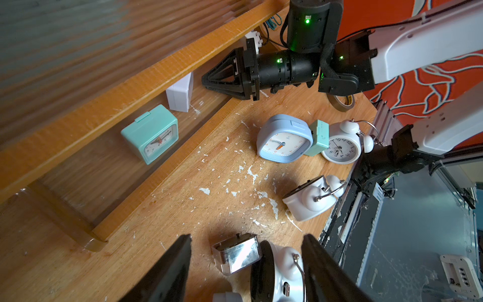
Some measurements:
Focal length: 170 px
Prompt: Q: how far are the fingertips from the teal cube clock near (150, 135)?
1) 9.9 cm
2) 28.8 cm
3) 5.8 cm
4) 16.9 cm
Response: 4) 16.9 cm

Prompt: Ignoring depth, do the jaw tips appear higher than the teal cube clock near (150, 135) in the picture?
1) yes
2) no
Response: 2) no

